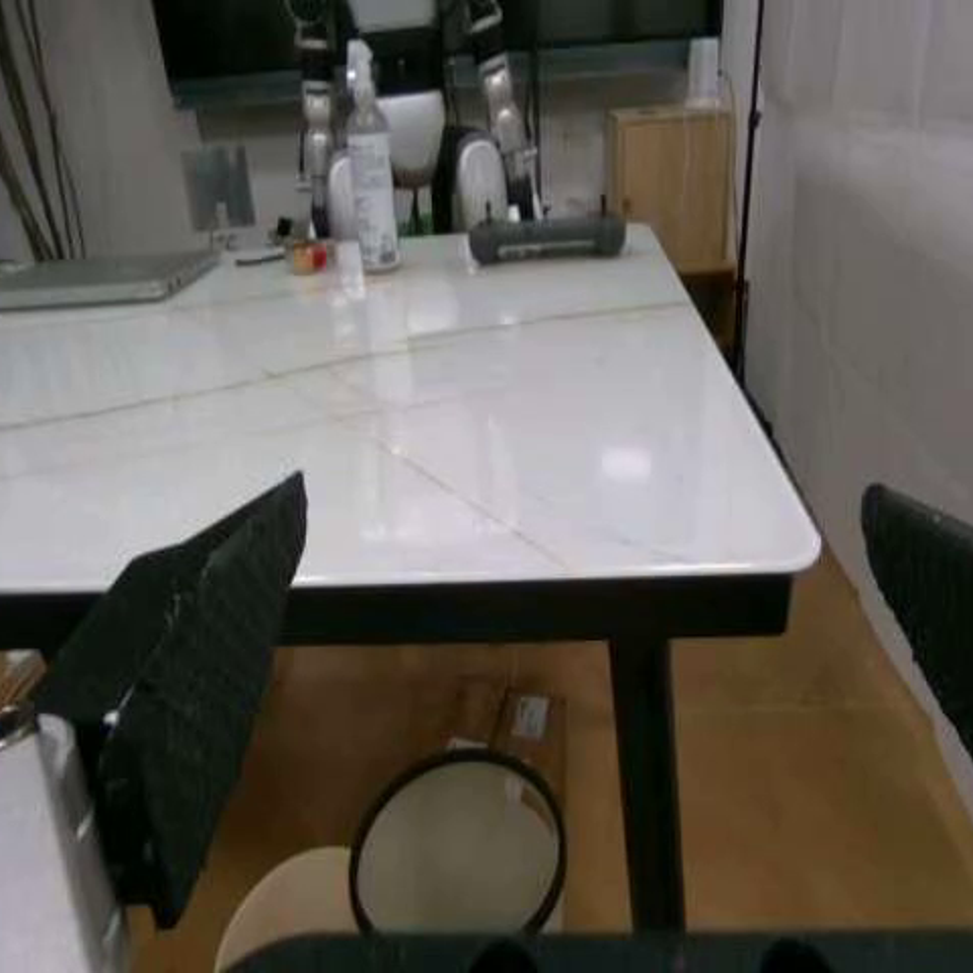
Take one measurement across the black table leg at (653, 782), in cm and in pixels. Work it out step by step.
True span ~ 4.2 cm
Opposite edges: (620, 786), (675, 781)
Span in the image = sqrt((675 - 620)**2 + (786 - 781)**2) = 55 px
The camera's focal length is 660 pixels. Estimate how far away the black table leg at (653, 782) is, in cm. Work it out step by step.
Depth = focal length * true span / span in the image = 660 * 4.2 / 55 = 50.4 cm
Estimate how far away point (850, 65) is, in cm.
145.6
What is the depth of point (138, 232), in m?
2.832
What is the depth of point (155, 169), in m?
2.730
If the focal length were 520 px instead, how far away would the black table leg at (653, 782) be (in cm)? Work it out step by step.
Depth = focal length * true span / span in the image = 520 * 4.2 / 55 = 39.7 cm
